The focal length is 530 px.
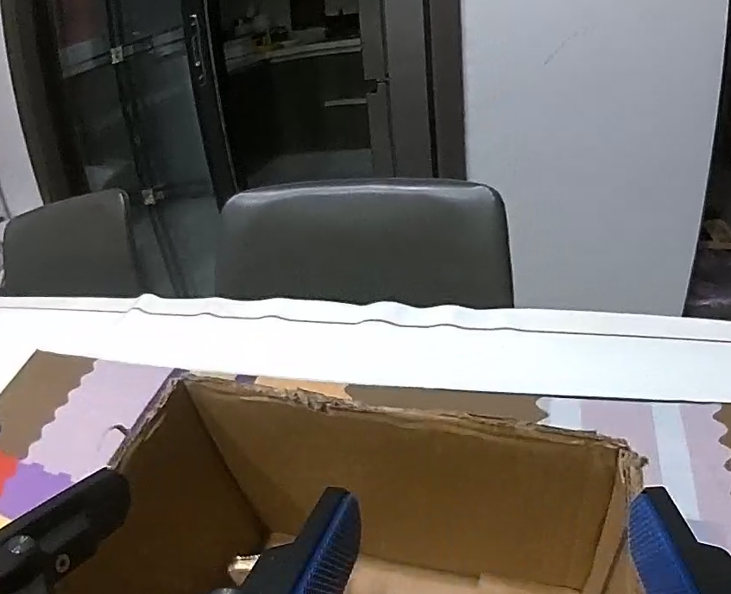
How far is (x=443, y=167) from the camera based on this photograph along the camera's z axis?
50.42 inches

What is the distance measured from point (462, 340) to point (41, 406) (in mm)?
499

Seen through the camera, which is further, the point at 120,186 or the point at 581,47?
the point at 120,186

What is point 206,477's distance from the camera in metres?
0.296

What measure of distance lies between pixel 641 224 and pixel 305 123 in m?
2.631

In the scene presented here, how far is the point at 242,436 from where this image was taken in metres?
0.286

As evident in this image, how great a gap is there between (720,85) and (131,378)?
1.244m

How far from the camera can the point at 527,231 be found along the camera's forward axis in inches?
51.25

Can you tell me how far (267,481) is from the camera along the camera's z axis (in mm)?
306

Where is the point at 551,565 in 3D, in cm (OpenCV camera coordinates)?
(9.9, 15.1, 25.8)

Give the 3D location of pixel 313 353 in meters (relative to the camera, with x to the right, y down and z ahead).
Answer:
(-0.053, 0.056, 0.538)

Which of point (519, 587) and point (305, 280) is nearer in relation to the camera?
point (519, 587)

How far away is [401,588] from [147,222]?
5.689 feet

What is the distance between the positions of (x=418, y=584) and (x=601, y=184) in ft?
3.668

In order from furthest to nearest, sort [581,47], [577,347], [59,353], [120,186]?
1. [120,186]
2. [581,47]
3. [59,353]
4. [577,347]

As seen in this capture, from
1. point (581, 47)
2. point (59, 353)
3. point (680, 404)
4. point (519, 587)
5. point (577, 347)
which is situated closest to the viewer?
point (519, 587)

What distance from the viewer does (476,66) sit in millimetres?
1119

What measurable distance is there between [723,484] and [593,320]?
0.232m

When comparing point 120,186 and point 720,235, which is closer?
point 720,235

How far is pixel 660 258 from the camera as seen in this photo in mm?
1217

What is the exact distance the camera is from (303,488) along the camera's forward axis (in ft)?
0.967

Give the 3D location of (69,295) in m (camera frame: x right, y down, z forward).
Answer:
(-0.537, -0.016, 0.851)

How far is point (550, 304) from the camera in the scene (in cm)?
139.6
